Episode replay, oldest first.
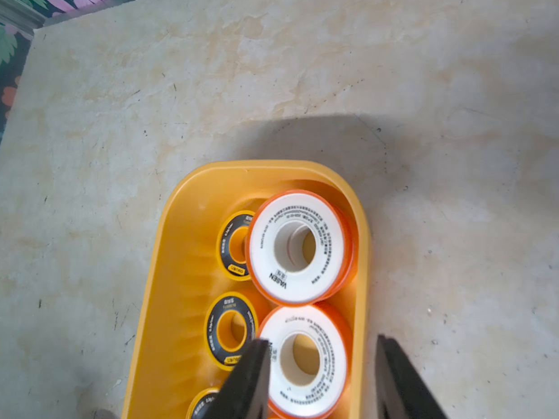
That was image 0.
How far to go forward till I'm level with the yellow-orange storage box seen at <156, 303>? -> 10.0 centimetres
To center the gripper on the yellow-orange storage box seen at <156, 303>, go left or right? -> left
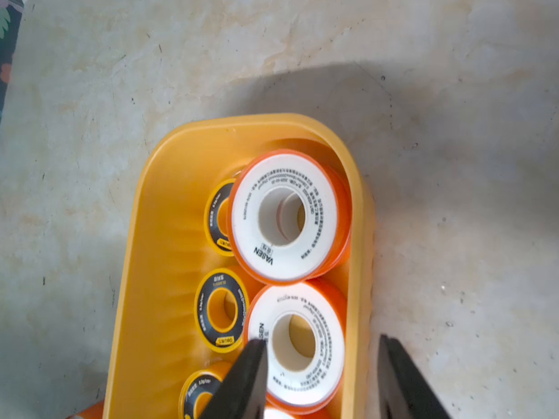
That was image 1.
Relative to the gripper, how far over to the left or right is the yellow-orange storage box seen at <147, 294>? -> left 11.3 centimetres
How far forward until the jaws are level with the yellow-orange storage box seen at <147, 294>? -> 9.2 centimetres
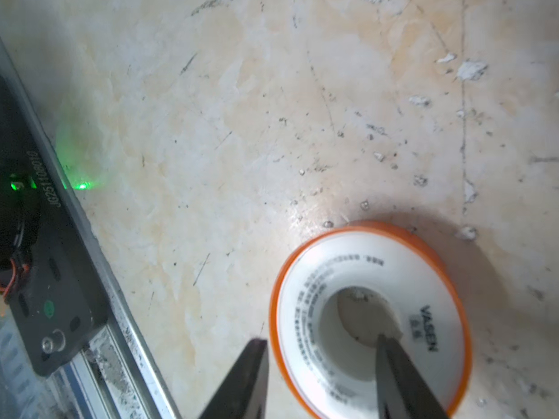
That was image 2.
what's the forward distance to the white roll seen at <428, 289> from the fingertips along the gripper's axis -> 1.2 centimetres
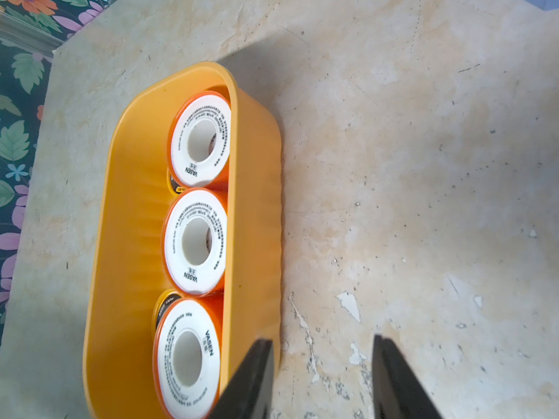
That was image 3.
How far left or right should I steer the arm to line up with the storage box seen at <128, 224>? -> left 16.7 centimetres
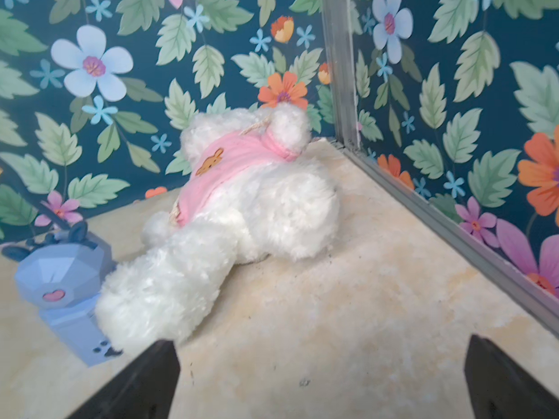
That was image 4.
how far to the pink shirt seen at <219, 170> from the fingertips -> 22.8 centimetres
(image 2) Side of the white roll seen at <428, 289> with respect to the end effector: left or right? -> right
